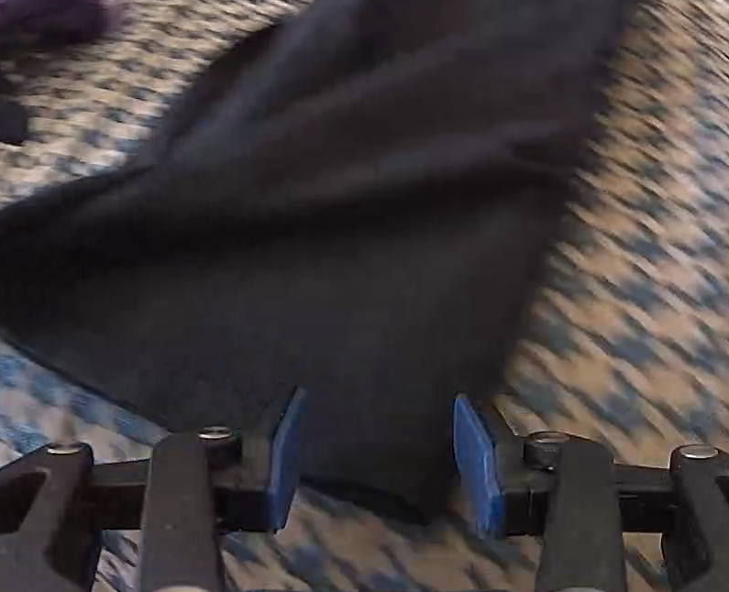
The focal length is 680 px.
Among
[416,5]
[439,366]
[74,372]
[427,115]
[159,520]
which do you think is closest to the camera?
[159,520]

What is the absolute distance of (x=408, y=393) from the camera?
19.8 cm

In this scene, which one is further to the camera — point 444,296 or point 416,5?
point 416,5

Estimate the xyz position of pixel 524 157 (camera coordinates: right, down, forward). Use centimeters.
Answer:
(5.9, -5.1, 24.4)

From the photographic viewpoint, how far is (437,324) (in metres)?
0.211

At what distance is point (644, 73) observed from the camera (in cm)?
28.0

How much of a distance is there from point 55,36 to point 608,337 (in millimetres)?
409

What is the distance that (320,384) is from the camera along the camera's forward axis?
20.3cm

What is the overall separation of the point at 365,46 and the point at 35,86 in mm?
244

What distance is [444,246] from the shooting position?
0.752 ft

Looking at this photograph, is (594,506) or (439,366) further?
(439,366)

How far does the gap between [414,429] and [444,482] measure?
0.057 feet

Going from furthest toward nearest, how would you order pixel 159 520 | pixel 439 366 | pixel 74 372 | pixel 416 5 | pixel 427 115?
pixel 416 5 → pixel 427 115 → pixel 74 372 → pixel 439 366 → pixel 159 520

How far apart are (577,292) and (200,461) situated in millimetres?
159

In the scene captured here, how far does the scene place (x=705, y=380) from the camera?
184 millimetres

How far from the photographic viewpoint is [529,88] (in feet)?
0.901

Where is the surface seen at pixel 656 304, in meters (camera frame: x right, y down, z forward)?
(0.093, 0.004, 0.206)

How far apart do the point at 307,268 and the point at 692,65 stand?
20.1cm

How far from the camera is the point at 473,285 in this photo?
217mm

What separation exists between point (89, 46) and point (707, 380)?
43.3 centimetres

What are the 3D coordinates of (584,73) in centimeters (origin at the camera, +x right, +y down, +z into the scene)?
(9.5, -9.5, 27.5)

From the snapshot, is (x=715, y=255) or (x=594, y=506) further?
(x=715, y=255)

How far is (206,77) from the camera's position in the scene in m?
0.328
